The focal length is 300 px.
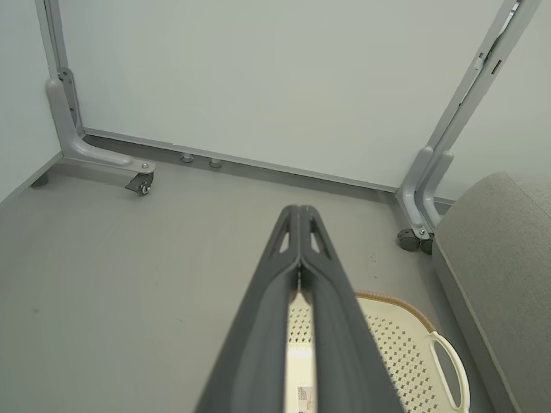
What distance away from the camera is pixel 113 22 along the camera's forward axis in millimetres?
642

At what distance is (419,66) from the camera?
0.69 m

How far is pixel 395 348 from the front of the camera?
0.52 m

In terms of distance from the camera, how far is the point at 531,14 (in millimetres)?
603

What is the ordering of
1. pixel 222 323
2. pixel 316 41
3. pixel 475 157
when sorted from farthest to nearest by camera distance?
pixel 475 157 → pixel 316 41 → pixel 222 323

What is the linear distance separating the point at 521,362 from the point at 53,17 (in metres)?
1.09

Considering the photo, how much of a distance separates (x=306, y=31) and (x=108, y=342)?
0.72 m

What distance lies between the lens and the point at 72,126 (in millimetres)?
682

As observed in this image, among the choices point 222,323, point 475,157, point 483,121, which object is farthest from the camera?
point 475,157

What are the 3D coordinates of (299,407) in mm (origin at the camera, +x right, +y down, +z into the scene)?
(39, 323, 479)

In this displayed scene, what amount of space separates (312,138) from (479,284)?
0.52 metres

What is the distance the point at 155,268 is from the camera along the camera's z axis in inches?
24.66

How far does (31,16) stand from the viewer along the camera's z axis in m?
0.52

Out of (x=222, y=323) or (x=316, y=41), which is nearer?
(x=222, y=323)

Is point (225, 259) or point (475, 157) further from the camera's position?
point (475, 157)

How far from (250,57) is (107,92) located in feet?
1.21

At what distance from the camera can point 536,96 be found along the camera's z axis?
715 mm

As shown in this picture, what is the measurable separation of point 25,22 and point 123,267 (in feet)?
1.57

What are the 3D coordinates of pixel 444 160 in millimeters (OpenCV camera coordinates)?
(486, -133, 829)

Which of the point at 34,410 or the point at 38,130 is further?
the point at 38,130

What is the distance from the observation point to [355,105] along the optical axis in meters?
0.75

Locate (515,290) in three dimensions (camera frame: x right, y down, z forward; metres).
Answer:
(0.396, 0.139, 0.467)

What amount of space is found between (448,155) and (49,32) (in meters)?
0.99
